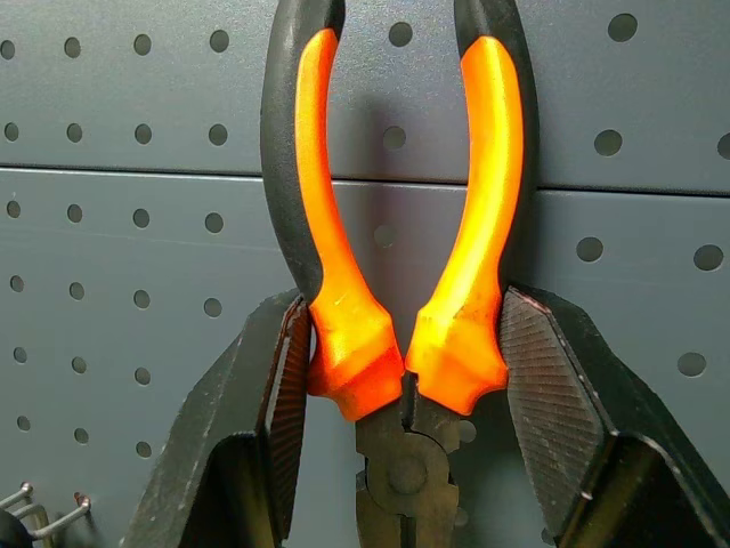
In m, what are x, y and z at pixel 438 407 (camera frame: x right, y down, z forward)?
(0.016, 0.026, 0.089)

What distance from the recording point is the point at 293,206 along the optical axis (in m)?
0.083

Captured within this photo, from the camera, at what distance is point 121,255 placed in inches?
6.30

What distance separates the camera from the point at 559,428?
0.227 feet

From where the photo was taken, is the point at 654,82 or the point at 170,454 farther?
the point at 654,82

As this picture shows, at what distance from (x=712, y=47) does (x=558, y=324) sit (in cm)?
9.5

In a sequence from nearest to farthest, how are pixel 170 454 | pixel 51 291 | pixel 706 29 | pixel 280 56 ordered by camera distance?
pixel 170 454 < pixel 280 56 < pixel 706 29 < pixel 51 291

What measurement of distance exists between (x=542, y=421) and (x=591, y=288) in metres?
0.066

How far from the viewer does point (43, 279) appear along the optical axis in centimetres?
17.1

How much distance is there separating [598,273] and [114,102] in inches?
6.52

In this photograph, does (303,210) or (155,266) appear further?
(155,266)

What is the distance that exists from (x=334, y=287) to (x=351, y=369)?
0.053 feet

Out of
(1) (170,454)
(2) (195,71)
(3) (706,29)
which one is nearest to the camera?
(1) (170,454)

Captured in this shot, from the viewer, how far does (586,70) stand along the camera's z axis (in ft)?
0.388

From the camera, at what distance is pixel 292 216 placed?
0.275 feet

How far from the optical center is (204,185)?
14.9 centimetres

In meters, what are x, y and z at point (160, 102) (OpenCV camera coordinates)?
(-0.066, -0.058, 0.149)

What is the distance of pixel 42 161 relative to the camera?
0.164 metres

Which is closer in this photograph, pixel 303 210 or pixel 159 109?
pixel 303 210

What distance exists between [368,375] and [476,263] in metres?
0.030

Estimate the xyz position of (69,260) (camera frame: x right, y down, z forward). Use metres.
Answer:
(-0.108, -0.005, 0.167)

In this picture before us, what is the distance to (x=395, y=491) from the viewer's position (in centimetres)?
9.2
